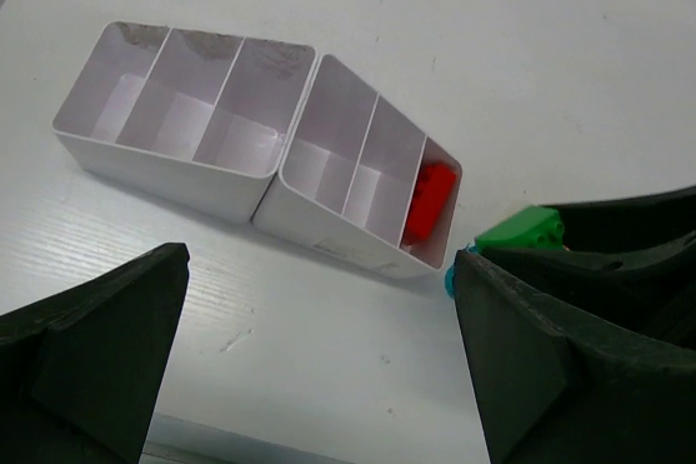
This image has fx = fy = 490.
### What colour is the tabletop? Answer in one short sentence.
The tabletop is white.

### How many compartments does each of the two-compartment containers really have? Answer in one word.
Three

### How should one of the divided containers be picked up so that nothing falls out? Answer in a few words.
Keep it upright and level.

### In which lateral direction, left or right, does the white plastic divided tray @ (189, 165) sit relative to the gripper? Reply in plain English.
I'm going with left.

